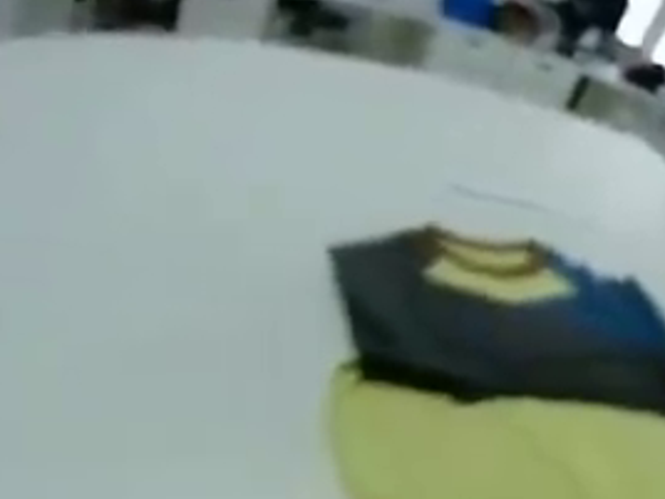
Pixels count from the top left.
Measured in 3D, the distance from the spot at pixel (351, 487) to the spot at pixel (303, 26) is 191 in.
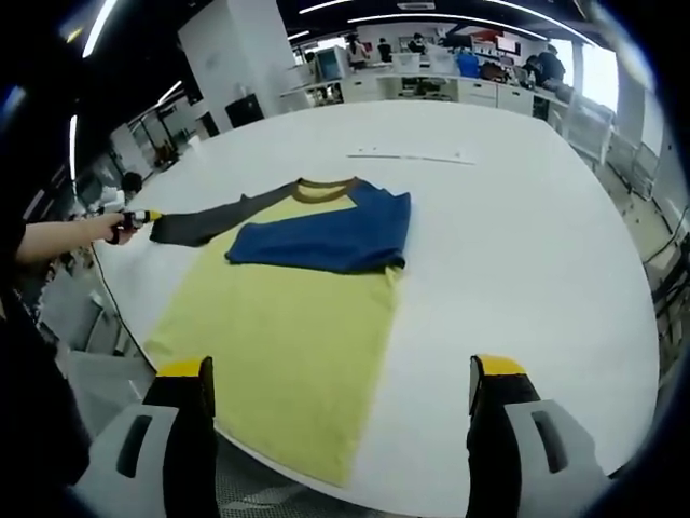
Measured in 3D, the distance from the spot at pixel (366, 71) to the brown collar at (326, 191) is 100 in.
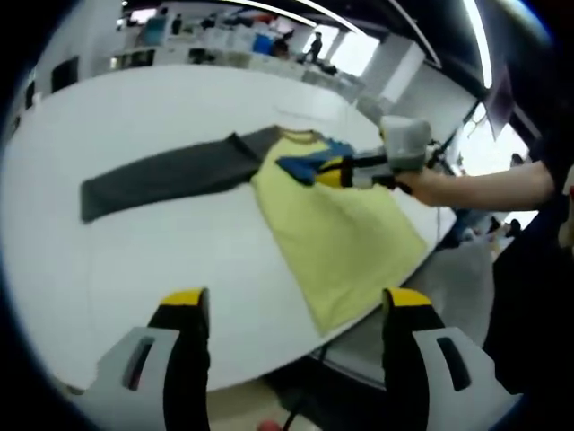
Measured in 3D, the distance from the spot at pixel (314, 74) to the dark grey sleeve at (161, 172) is 112 in.
